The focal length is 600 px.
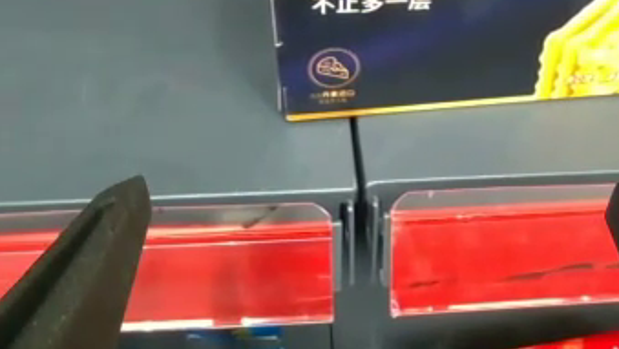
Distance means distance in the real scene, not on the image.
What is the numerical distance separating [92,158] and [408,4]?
0.12 meters

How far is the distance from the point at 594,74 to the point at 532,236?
6.4cm

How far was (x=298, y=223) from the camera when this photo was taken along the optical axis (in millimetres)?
195

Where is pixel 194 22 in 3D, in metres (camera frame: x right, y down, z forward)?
(-0.046, -0.061, 0.250)

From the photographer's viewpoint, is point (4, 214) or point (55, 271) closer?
point (55, 271)

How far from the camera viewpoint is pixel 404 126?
0.698 ft

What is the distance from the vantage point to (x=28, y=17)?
25.4 centimetres

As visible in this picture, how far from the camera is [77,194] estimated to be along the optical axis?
201mm

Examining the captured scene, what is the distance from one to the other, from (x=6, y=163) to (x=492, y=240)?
0.17 metres

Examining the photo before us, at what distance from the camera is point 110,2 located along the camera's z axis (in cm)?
25.8

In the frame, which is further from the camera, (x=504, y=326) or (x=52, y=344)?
(x=504, y=326)

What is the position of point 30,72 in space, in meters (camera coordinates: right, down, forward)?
(-0.106, -0.039, 0.235)

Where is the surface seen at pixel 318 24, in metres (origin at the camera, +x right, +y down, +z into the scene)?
(0.003, -0.045, 0.185)

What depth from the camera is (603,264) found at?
0.658 feet

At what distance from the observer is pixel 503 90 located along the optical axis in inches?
8.32

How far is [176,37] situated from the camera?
0.24 meters

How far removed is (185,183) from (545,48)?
0.422ft

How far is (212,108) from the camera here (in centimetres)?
22.2

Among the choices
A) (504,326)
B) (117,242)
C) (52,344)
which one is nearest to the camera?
(52,344)

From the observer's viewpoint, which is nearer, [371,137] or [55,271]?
[55,271]

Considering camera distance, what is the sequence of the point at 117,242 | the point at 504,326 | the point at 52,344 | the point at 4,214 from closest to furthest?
the point at 52,344 → the point at 117,242 → the point at 4,214 → the point at 504,326

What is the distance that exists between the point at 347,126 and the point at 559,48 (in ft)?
0.25

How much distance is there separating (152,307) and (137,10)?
0.12 metres
